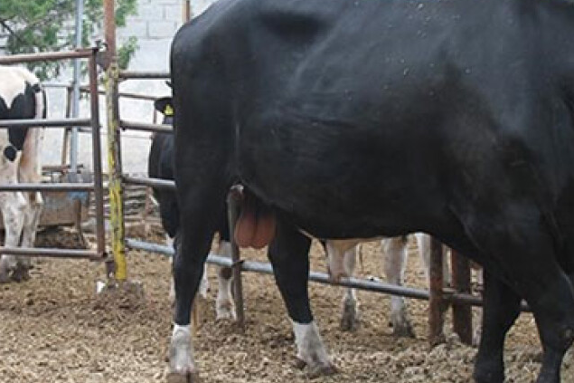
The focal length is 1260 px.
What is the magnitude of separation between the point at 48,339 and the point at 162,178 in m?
1.80

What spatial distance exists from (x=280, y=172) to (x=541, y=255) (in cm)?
136

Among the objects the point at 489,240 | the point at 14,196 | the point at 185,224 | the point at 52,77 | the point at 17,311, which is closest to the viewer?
the point at 489,240

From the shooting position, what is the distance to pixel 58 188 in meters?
8.56

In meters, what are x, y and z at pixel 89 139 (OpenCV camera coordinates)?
(-2.44, -0.64, 15.52)

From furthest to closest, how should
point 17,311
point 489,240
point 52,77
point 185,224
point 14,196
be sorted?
point 52,77 → point 14,196 → point 17,311 → point 185,224 → point 489,240

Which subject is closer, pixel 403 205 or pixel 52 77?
pixel 403 205

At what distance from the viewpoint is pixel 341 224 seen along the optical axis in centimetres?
575

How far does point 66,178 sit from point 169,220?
4.16 metres

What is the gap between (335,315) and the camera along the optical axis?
8.17 m

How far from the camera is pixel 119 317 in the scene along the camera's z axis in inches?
307

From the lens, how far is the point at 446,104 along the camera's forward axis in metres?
5.25

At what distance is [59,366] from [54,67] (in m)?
8.38

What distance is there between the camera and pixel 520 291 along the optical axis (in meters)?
5.16

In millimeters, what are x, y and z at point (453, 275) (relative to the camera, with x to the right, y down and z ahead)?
(867, 440, 6599)

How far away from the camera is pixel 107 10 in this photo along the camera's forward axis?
8375 mm

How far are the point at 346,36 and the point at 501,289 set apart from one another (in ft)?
4.34

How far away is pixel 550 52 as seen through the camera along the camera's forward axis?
16.9ft

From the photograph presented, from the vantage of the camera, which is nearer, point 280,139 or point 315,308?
point 280,139

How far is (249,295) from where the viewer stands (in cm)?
892

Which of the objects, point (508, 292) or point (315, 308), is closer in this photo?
point (508, 292)

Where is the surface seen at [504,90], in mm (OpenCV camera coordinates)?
(873, -406, 5106)

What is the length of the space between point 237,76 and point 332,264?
185 cm
